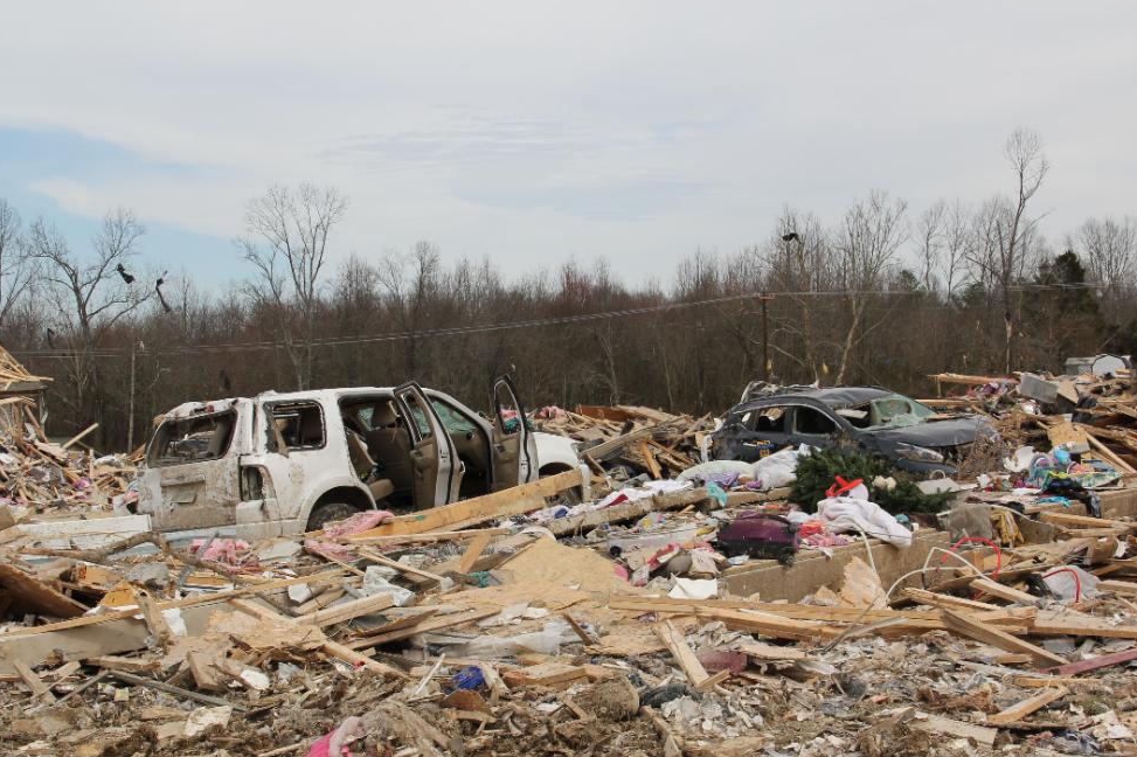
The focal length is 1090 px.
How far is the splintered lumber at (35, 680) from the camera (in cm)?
635.9
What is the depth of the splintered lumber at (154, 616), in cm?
691.8
